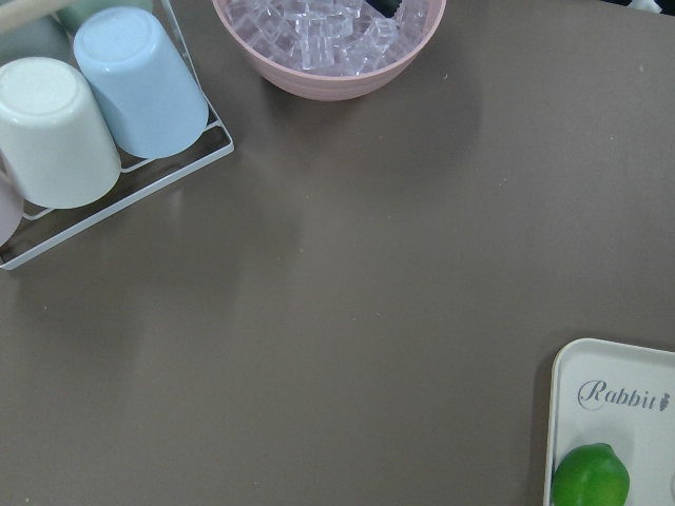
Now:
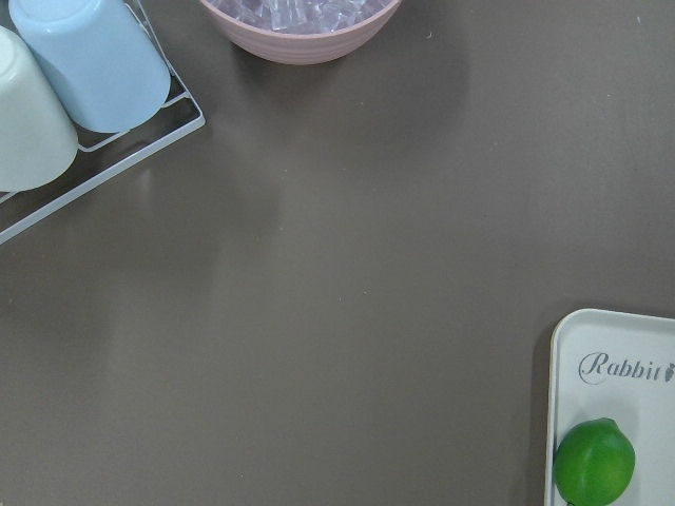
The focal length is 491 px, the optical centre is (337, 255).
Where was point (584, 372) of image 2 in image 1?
[583, 398]
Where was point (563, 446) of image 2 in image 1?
[561, 468]
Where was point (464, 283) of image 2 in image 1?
[471, 309]
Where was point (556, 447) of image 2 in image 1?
[554, 469]
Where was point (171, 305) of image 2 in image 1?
[195, 319]
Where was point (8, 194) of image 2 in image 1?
[46, 210]
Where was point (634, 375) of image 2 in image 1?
[630, 403]
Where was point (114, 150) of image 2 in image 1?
[149, 170]
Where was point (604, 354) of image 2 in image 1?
[603, 382]
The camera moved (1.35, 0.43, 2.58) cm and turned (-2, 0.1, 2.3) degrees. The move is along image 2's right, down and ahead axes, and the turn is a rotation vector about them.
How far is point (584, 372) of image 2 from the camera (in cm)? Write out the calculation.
Match in image 1: (583, 398)
Lens distortion: small
Corrected for the turn = (583, 398) rotated by (2, -0.1, -2.3) degrees = (585, 370)
Shift in y = 370 − 372 = -2 px, too small to triangulate
Depth by eye ≈ 41.1 cm
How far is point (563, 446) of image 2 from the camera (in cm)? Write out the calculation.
Match in image 1: (561, 468)
Lens distortion: small
Corrected for the turn = (561, 468) rotated by (2, -0.1, -2.3) degrees = (565, 439)
Shift in y = 439 − 446 = -7 px, too small to triangulate
Depth by eye ≈ 39.2 cm
